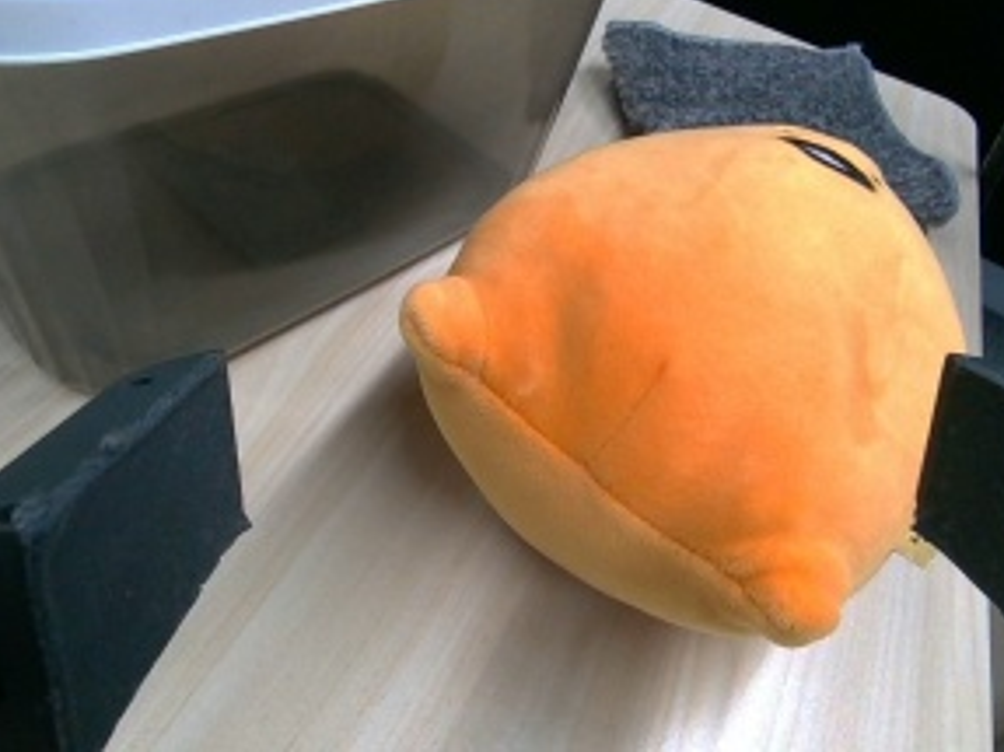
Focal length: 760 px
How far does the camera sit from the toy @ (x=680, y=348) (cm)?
14.7 cm
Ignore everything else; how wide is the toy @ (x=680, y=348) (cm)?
12.0 cm
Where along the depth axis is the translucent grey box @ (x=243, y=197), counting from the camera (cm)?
19.9 cm
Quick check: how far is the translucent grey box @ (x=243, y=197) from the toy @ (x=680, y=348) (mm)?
122 mm
